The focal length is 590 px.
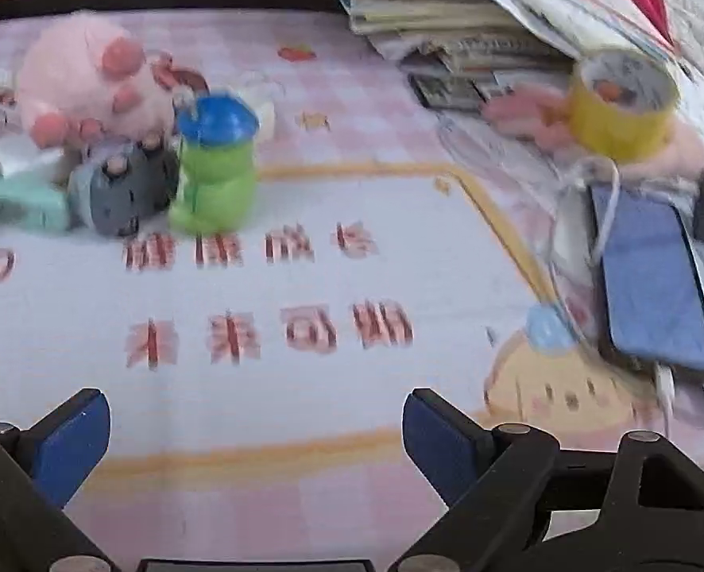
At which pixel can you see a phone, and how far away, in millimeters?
(652, 277), 325 millimeters

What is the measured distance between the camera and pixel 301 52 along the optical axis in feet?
1.75

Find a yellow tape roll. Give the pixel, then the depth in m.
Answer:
(620, 106), 0.411 m

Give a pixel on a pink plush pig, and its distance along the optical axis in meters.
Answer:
[92, 78], 0.283 meters

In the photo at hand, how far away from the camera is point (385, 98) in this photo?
0.48 metres

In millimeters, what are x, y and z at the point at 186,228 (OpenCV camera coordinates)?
(-88, -31, 307)

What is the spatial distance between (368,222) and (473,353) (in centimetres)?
10.6

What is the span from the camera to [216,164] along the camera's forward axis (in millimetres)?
282

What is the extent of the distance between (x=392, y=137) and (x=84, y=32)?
0.23 meters

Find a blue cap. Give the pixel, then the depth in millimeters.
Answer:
(218, 121), 273 millimeters

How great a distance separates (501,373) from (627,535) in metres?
0.22

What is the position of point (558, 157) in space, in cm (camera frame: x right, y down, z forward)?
(15.8, -9.3, 42.0)

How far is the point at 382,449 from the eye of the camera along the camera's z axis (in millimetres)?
237

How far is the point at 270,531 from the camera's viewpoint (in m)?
0.20

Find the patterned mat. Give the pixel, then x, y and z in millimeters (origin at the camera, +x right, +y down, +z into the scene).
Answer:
[274,286], at (-39, 0, 296)

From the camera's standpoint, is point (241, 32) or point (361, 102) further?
point (241, 32)

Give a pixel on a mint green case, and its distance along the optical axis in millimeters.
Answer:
(20, 202), 281 millimeters

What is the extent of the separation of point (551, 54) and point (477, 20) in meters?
0.09

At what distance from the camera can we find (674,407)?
27.2 cm

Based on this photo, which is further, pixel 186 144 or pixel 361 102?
pixel 361 102

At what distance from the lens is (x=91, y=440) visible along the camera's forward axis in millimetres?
109

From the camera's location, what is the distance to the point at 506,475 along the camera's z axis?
0.08 m

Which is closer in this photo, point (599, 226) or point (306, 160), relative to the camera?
point (599, 226)
